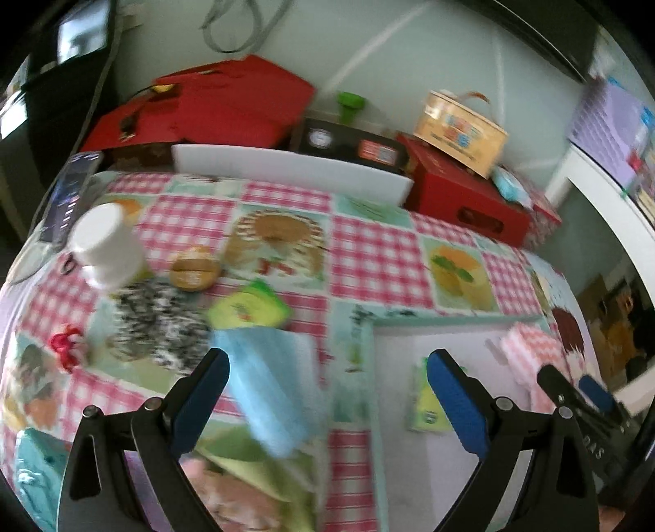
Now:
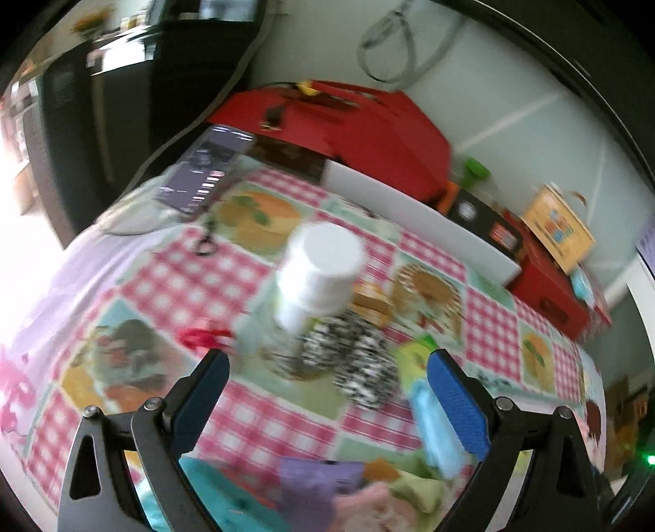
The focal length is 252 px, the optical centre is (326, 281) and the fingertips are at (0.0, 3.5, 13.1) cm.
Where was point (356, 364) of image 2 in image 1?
[162, 330]
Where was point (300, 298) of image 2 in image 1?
[93, 280]
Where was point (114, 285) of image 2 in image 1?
[17, 323]
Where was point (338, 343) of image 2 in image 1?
[134, 312]
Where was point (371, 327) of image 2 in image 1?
[164, 287]
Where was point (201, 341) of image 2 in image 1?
[59, 343]
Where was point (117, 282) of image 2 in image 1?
[18, 320]
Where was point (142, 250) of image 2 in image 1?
[32, 287]
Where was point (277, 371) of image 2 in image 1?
[118, 356]
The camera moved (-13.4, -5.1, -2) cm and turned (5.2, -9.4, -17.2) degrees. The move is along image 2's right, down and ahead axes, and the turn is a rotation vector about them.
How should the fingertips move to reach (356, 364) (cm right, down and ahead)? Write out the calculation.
Match in image 1: (162, 330)
Lens distortion: too large to triangulate
Depth ≈ 20.0 cm
Right of the camera ≈ 2.5 cm
Down from the camera ≈ 6.9 cm
Offset = (right, down, depth) − fingertips = (2.5, 6.9, 20.0) − (0.0, 3.5, 13.1) = (2.5, 3.4, 6.9) cm
Is that point where the fingertips would close? no
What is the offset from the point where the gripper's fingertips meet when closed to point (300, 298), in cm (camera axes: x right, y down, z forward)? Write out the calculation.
Match in image 1: (93, 280)
Lens distortion: too large to triangulate
Depth ≈ 18.2 cm
Right of the camera = (x − centre x) × depth / focal length = (300 − 326) × 18.2 / 252 = -1.9 cm
Down from the camera = (y − centre y) × depth / focal length = (298 − 281) × 18.2 / 252 = 1.2 cm
Offset = (right, down, depth) − fingertips = (-1.9, 1.2, 18.2) − (0.0, 3.5, 13.1) = (-1.9, -2.3, 5.1) cm
Is that point where the fingertips would close? no
